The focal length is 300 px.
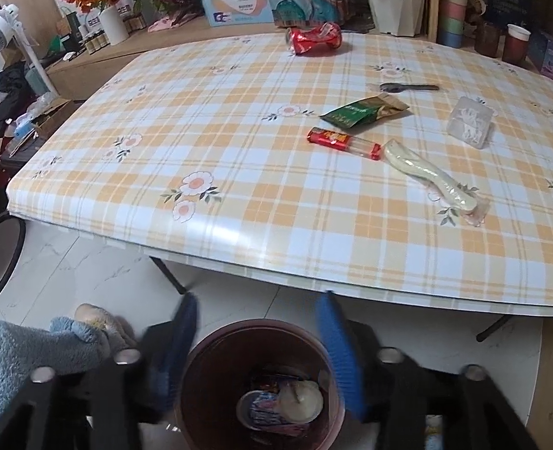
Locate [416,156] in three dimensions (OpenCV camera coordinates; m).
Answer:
(0.149, -0.072, 0.285)

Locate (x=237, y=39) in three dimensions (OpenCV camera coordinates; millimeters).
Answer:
(-89, -449, 620)

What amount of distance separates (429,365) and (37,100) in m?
1.934

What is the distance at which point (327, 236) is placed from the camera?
263 mm

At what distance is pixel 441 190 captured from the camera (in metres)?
0.268

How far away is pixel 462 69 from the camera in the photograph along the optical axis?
1.441 ft

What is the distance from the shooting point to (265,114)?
0.390 meters

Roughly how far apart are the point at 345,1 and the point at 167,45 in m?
0.619

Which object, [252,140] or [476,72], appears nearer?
[252,140]

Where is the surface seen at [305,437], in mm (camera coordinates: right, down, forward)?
(65, 432, 495)

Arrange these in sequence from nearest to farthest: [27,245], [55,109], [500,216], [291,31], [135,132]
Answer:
[500,216], [135,132], [291,31], [55,109], [27,245]

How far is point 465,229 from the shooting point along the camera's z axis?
0.245 meters

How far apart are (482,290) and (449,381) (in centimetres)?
20.3

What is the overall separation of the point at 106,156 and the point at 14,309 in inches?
39.05

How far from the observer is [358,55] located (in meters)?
0.486

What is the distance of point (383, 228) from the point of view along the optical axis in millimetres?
259

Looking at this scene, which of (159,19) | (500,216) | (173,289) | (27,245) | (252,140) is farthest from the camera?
(159,19)

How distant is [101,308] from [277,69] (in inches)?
32.45

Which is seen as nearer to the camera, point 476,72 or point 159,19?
point 476,72

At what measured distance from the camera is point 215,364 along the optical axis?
0.484 meters

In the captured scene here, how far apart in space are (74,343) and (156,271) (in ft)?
1.383

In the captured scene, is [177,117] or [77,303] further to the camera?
[77,303]

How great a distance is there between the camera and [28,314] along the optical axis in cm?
79.5
